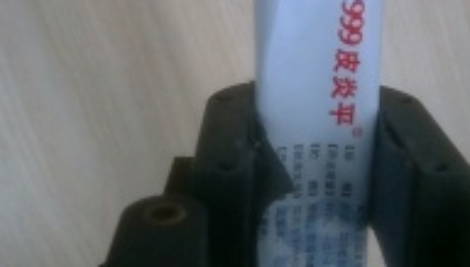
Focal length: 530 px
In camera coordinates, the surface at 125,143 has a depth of 0.225m.
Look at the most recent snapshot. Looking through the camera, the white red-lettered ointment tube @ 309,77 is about 0.085m away.
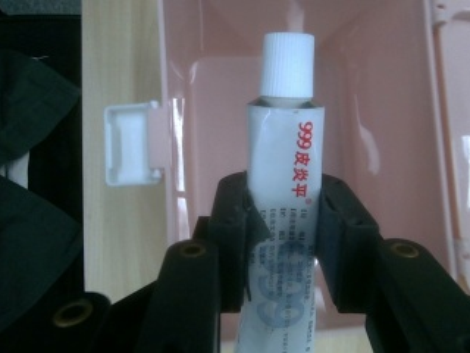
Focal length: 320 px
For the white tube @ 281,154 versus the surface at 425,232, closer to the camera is the white tube @ 281,154.
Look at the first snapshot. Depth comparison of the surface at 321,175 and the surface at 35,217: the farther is the surface at 35,217.
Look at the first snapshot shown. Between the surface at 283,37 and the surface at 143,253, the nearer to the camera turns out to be the surface at 143,253.
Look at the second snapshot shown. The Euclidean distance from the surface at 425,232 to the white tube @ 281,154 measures 0.162m.
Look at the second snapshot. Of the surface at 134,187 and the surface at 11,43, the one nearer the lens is the surface at 134,187.
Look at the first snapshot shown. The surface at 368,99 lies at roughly 0.087m from the camera.
